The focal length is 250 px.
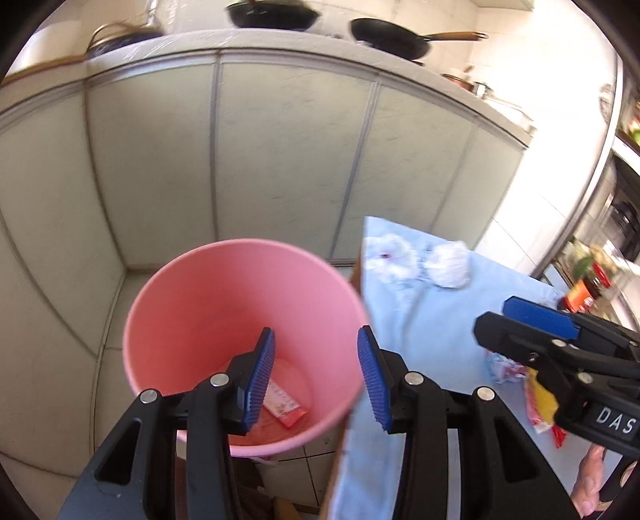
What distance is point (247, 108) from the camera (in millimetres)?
483

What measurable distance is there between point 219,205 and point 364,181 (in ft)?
1.434

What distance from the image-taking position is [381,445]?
14.8cm

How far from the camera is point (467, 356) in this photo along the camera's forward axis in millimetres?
226

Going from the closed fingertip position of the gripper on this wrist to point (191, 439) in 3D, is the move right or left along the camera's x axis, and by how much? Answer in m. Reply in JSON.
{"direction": "left", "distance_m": 0.034}

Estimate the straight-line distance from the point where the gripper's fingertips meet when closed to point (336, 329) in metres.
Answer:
0.140

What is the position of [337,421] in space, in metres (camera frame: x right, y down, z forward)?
(0.014, 0.106, 0.152)

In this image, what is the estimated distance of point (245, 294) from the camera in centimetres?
32.0

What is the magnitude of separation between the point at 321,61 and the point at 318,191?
380 mm

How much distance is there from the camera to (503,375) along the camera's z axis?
0.188 m

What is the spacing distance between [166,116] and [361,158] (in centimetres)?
54.5

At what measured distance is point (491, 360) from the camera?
209 millimetres

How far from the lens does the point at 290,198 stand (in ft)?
2.302

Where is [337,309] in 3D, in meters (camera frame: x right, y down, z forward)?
(0.021, 0.040, 0.259)

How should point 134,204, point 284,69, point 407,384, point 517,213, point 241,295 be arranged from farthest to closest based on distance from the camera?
point 517,213 → point 134,204 → point 284,69 → point 241,295 → point 407,384

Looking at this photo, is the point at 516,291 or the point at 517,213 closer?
the point at 516,291

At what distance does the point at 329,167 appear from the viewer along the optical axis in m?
0.652

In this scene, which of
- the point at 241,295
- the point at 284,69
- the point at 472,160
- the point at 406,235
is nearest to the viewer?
the point at 241,295

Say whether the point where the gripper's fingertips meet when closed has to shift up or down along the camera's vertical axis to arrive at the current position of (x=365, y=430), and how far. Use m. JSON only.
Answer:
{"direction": "down", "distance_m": 0.084}

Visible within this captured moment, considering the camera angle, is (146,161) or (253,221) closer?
(146,161)

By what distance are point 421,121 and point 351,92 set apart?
23.3cm

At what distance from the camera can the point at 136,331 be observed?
174mm

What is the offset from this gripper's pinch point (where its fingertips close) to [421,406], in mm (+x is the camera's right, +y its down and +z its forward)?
(31, 6, -69)

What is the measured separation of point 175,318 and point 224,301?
0.078 metres

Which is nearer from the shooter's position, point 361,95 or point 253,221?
point 361,95

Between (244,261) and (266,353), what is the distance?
0.206 metres

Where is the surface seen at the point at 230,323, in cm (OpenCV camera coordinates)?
(-12.9, 7.6, 34.2)
